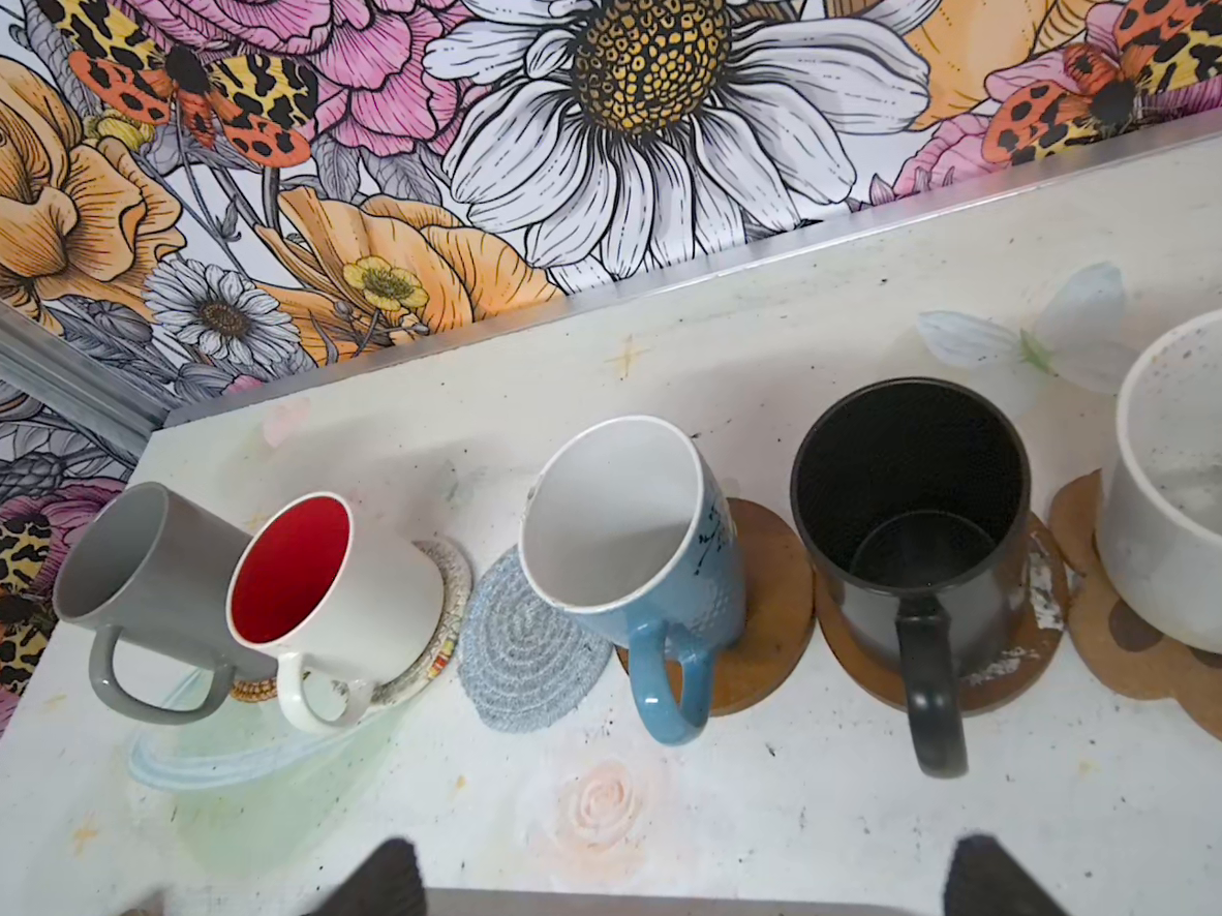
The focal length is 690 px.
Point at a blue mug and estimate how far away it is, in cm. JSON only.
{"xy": [623, 479], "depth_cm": 31.3}
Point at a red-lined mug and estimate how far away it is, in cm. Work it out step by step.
Location: (334, 594)
Opposite edges: (252, 541), (397, 675)
Size in pixels = √((397 - 252)² + (675 - 541)²) = 197 px
Physical size ≈ 10.9 cm
Depth = focal length · physical size / size in pixels = 690 · 10.9 / 197 = 38.2 cm
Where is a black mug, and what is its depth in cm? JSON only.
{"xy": [913, 483], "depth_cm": 31.0}
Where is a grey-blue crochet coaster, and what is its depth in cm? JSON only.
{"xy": [533, 660], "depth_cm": 38.5}
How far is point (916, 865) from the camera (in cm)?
27.9
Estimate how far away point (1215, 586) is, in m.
0.21
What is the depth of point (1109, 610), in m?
0.29
